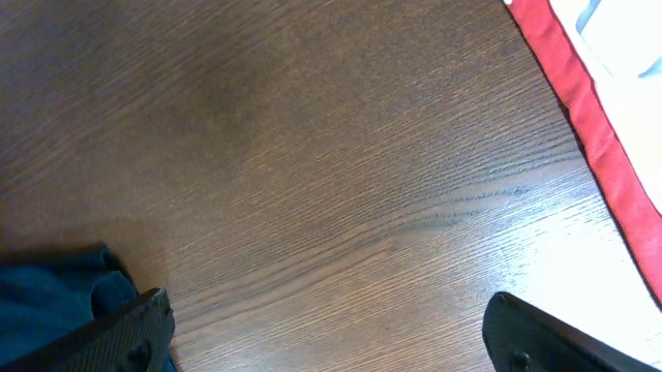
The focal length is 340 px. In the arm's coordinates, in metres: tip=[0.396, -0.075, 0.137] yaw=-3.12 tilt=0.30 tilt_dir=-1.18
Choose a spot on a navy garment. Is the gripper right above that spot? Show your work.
Navy garment: at (58, 295)
Going straight down, the gripper lands at: (352, 203)
Error right in the image ~ -0.226 m
Error up in the image ~ -0.075 m
Image right, in the arm's axes = (cos(yaw), sin(yaw)) = (cos(-3.12), sin(-3.12)) = (-1.000, -0.022)
Image up, in the arm's axes = (-sin(yaw), cos(yaw)) = (0.022, -1.000)
Move = error right * image right + error up * image up = -0.226 * (-1.000, -0.022) + (-0.075) * (0.022, -1.000) = (0.224, 0.080) m
Target = tip + move = (0.396, -0.075) + (0.224, 0.080) = (0.620, 0.005) m
Length of the move = sqrt(0.224**2 + 0.080**2) = 0.238 m
Lined up (within 0.02 m)? 0.238 >= 0.02, so no
